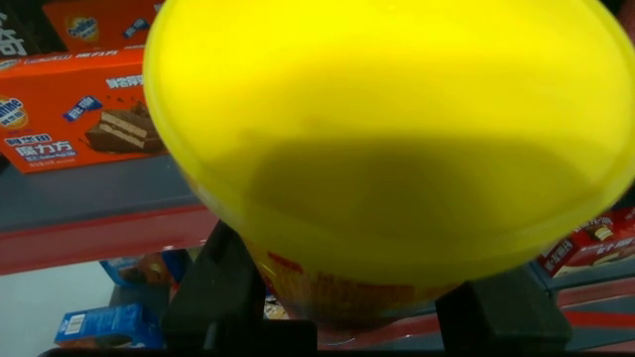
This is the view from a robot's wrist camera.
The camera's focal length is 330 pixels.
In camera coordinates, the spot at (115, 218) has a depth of 27.3 centimetres.
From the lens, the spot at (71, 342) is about 50.2 centimetres away.
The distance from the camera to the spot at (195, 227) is 28.1 centimetres.
